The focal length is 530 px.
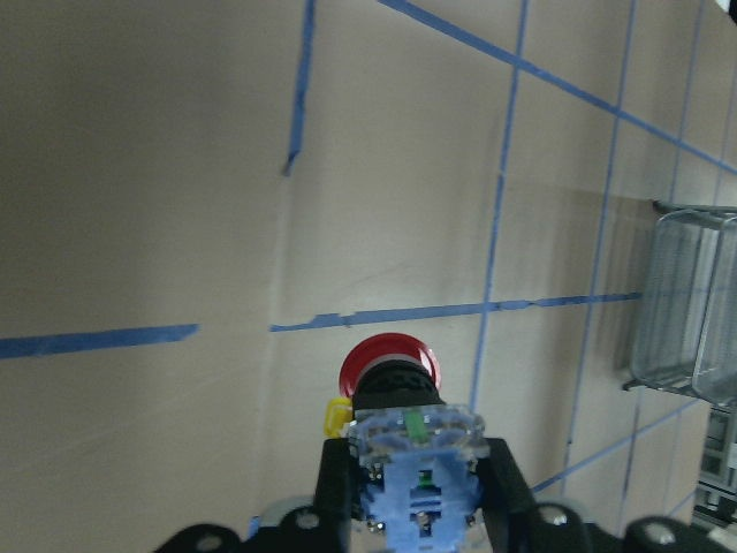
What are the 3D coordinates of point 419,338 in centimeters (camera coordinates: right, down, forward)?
(4.2, 5.3, 47.2)

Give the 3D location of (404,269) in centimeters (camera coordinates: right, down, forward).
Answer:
(2.8, -0.8, 44.4)

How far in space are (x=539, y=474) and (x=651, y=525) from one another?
0.623 meters

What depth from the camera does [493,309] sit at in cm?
54.4

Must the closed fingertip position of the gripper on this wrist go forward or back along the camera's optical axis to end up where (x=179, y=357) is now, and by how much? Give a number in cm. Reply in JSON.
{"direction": "forward", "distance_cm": 15.9}

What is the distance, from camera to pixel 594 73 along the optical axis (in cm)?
61.6

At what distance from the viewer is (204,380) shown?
1.093 ft

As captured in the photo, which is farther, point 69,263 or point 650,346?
point 650,346

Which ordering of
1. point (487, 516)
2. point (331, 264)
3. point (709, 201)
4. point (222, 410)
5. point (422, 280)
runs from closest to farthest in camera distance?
point (487, 516) → point (222, 410) → point (331, 264) → point (422, 280) → point (709, 201)

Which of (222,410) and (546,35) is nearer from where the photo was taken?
(222,410)

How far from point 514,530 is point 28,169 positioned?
26.2 centimetres

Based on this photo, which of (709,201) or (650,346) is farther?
(709,201)

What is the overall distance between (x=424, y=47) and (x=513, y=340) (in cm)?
31.5

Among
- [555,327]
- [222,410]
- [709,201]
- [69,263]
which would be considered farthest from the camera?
[709,201]

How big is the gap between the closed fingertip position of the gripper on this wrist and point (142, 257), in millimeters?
207

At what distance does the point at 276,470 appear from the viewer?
0.383m

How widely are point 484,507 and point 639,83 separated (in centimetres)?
72.9

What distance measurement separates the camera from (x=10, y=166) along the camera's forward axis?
249 millimetres

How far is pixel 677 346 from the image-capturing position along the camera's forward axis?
2.888 ft

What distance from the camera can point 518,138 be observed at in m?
0.530

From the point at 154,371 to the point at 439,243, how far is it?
25.9 cm

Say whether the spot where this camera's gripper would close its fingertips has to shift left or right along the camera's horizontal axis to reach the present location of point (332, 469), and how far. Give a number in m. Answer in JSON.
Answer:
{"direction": "left", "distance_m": 0.022}

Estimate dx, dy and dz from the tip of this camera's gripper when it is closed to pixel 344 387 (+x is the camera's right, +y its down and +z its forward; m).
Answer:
(-0.022, -0.017, 0.038)

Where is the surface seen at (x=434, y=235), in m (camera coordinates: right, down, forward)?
(0.055, -0.037, 0.465)

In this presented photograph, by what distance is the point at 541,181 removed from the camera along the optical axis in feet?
1.871

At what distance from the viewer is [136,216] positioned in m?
0.291

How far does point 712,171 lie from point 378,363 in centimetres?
100.8
